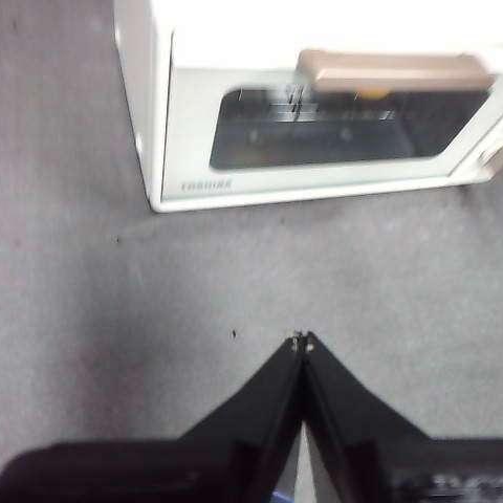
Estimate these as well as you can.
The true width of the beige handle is 23 millimeters.
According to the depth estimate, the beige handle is 281 millimeters from the camera.
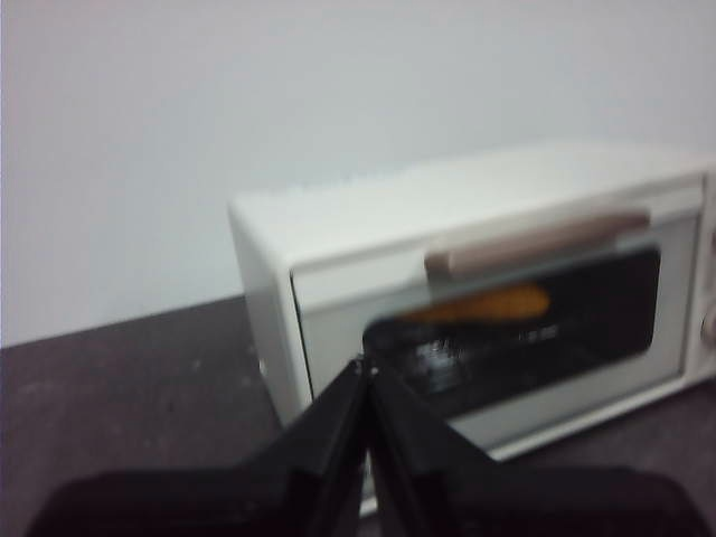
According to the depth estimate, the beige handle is 259 millimeters from the camera.
